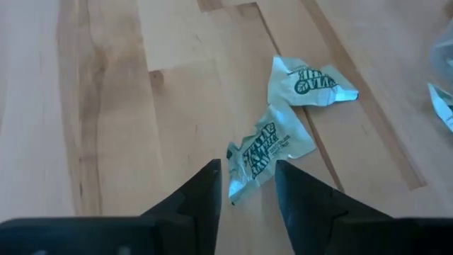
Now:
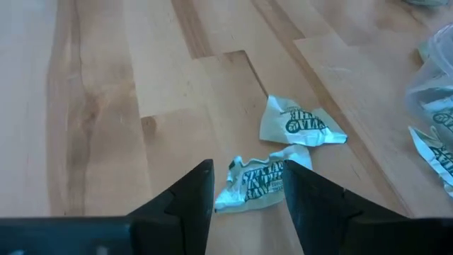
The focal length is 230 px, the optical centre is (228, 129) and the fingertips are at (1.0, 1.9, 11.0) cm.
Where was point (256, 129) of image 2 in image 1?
[264, 88]
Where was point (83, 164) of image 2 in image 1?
[95, 114]
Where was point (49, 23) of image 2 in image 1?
out of view
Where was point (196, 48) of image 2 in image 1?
[206, 0]
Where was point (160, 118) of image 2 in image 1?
[168, 72]
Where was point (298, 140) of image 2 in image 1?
[308, 101]
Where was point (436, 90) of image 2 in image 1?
out of view
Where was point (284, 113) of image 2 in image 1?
[292, 74]
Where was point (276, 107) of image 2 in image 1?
[282, 68]
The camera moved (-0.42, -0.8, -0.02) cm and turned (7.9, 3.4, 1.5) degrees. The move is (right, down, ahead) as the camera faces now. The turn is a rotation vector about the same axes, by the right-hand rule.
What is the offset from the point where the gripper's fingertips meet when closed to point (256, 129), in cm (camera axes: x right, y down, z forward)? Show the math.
In image 1: (264, 88)
Lens distortion: small
Without the rotation = (264, 88) rotated by (-7.9, -3.4, -1.5) degrees = (249, 120)
Shift in y = 120 - 129 = -9 px, too small to triangulate
Depth ≈ 14.6 cm
Right of the camera = (x - centre x) × depth / focal length = (256 - 228) × 14.6 / 230 = 1.8 cm
Down from the camera = (y - centre y) × depth / focal length = (129 - 129) × 14.6 / 230 = 0.0 cm
From the fingertips = (right, down, depth) - fingertips = (1.8, 0.0, 14.6) - (1.0, 1.9, 11.0) = (0.8, -1.9, 3.6) cm
Would the fingertips close on that exact spot? no
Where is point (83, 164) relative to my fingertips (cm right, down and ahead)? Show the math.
In image 1: (95, 114)
Lens distortion: small, but the parallax is too slight for a reliable depth
Depth ≈ 13.0 cm
Right of the camera = (x - centre x) × depth / focal length = (83 - 228) × 13.0 / 230 = -8.2 cm
Down from the camera = (y - centre y) × depth / focal length = (164 - 129) × 13.0 / 230 = 2.0 cm
From the fingertips = (right, down, depth) - fingertips = (-8.2, 2.0, 13.0) - (1.0, 1.9, 11.0) = (-9.2, 0.1, 2.0) cm
Would the fingertips close on that exact spot? no
